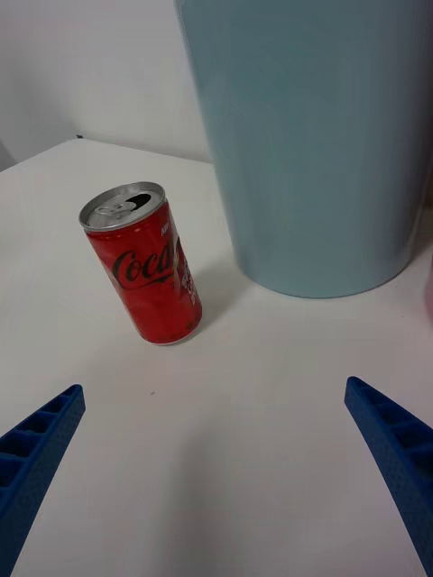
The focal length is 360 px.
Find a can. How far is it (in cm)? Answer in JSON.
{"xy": [144, 265], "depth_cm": 20.8}
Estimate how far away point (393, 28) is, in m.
0.150
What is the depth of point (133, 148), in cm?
61.5
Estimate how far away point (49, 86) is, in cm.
68.7
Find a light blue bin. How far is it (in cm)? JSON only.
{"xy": [317, 144], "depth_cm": 18.3}
